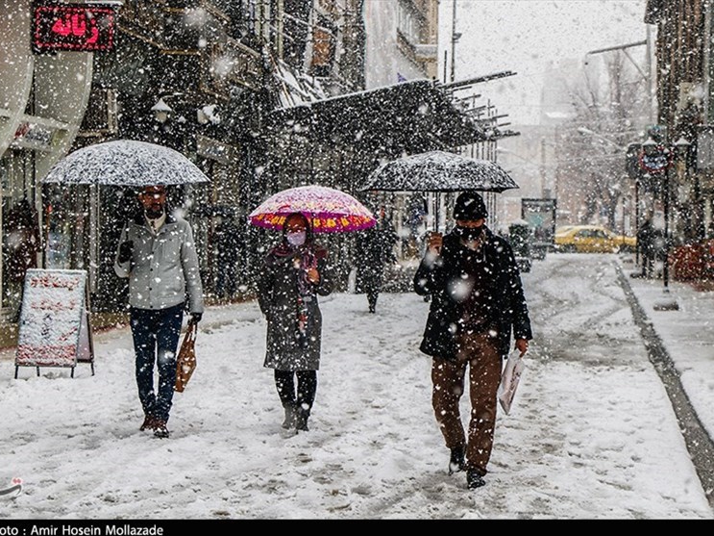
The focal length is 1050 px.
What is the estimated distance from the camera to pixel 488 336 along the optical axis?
658cm

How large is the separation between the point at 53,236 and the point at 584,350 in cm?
937

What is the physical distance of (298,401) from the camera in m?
8.36

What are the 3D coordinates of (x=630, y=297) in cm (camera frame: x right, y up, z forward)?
(648, -70, 2479)

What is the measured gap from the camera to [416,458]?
744cm

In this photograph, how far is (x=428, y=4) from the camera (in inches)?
2285

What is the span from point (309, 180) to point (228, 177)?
14.4 ft

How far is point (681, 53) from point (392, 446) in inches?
1484

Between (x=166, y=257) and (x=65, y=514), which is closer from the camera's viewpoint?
(x=65, y=514)

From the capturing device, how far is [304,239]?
8311mm

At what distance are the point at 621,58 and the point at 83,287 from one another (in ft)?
242

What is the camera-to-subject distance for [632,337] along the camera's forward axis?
16233mm

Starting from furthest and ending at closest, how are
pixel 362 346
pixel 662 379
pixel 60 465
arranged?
pixel 362 346, pixel 662 379, pixel 60 465

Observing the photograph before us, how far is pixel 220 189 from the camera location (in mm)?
24443

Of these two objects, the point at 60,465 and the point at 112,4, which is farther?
the point at 112,4

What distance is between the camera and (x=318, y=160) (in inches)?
1192

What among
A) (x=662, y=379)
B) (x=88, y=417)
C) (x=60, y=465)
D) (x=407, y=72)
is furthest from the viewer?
(x=407, y=72)

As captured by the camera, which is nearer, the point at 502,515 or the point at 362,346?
the point at 502,515

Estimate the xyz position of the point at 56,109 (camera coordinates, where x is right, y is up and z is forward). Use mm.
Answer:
(-5149, 2715, 17905)

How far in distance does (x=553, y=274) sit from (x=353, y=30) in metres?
10.7

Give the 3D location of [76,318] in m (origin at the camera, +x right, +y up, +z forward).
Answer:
(-2.97, -0.53, 11.07)

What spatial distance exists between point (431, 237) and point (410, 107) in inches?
627

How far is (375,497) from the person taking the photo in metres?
6.31
